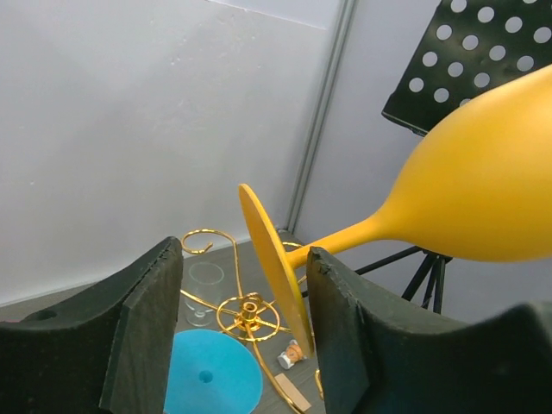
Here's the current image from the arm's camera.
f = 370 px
[request] Estimate, in the real 3D scene, the distance from the surface at (x=436, y=21) to the surface at (x=352, y=158). (in m) Number only.
[reply] 0.441
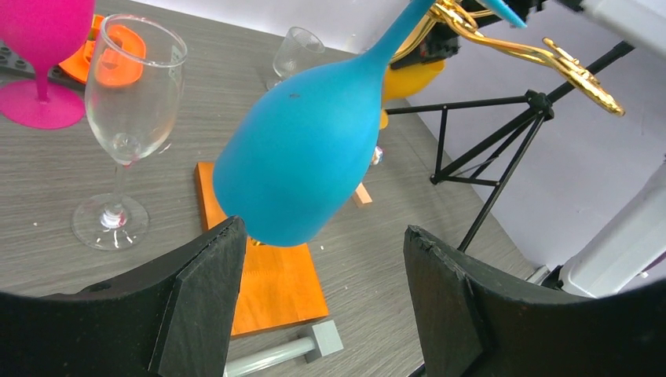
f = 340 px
[request] Estimate, in the real 3D scene, the distance from the surface at (x=637, y=125) to the surface at (x=323, y=307). (in m) Number only.
[reply] 0.685
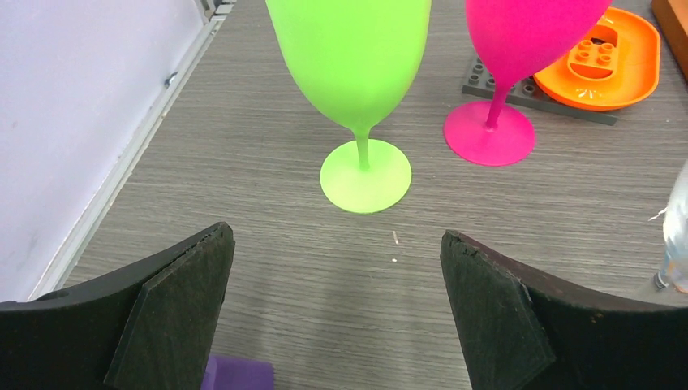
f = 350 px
[request] Estimate, in the real 3D scene, the distance from the surface at (x=477, y=306) to the surface at (x=621, y=301). (in m) Number only.
[reply] 0.042
